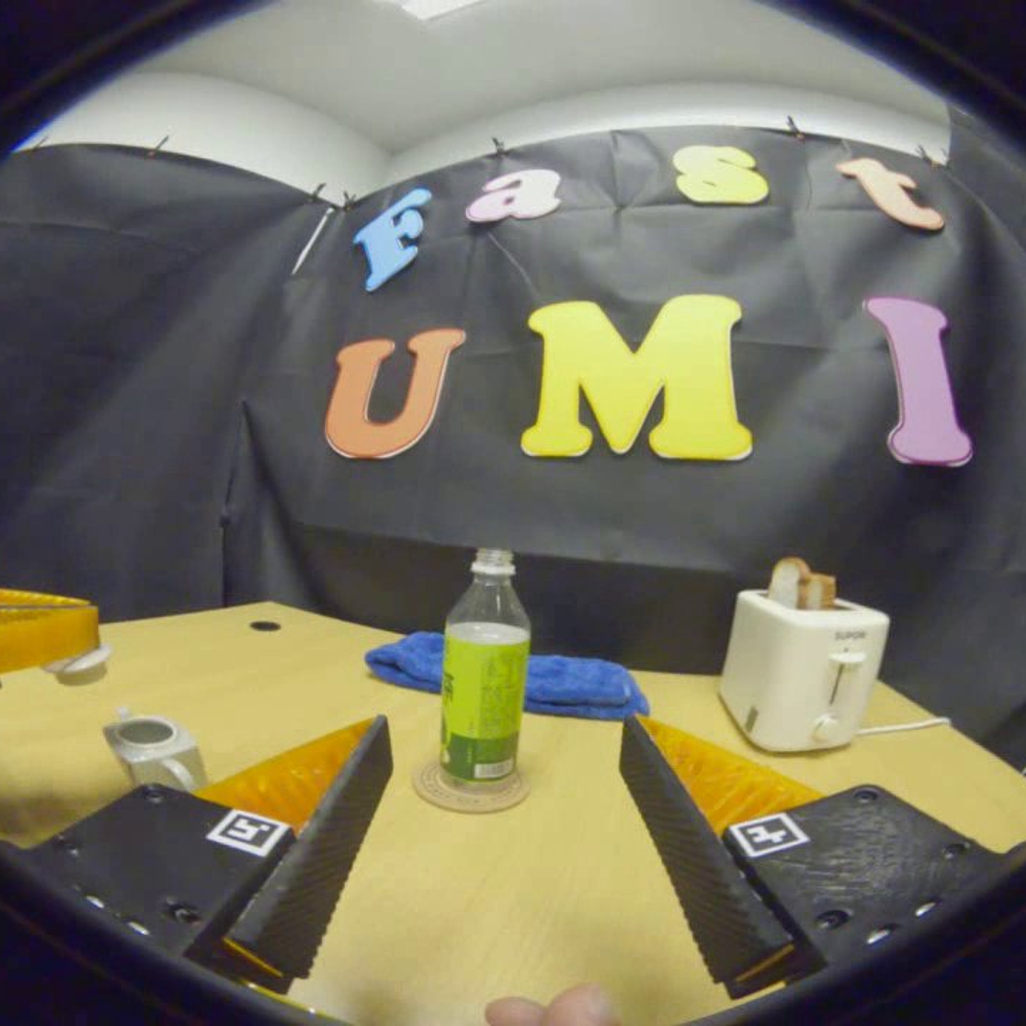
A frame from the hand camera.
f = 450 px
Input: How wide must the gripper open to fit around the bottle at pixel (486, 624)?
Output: Approximately 5.9 cm
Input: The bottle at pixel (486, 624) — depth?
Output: Approximately 30.4 cm
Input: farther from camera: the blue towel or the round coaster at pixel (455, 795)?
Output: The blue towel
